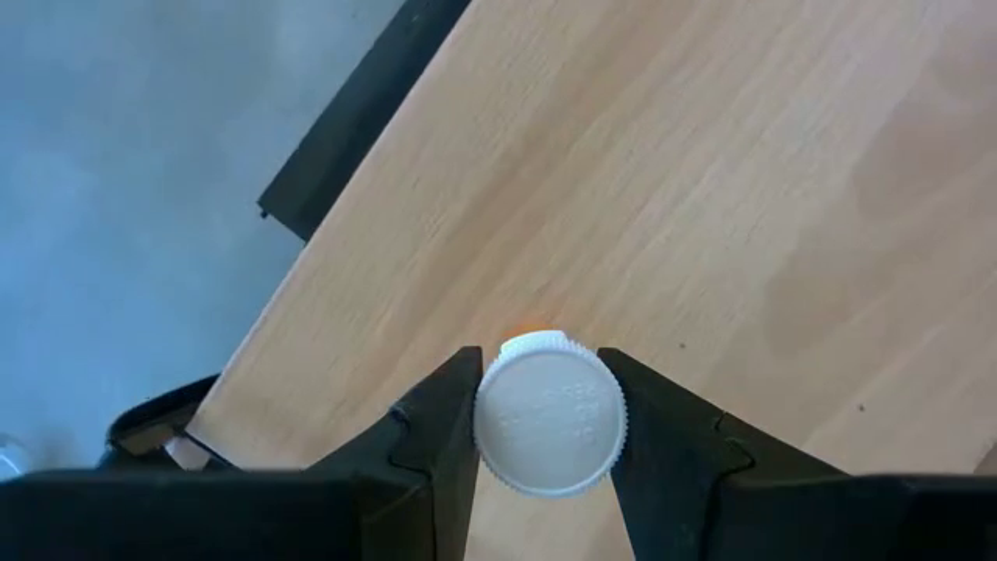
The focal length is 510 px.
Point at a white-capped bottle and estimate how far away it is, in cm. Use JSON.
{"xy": [549, 419], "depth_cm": 8.2}
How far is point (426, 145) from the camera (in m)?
0.142
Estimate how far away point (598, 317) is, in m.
0.143
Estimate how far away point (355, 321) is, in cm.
14.3
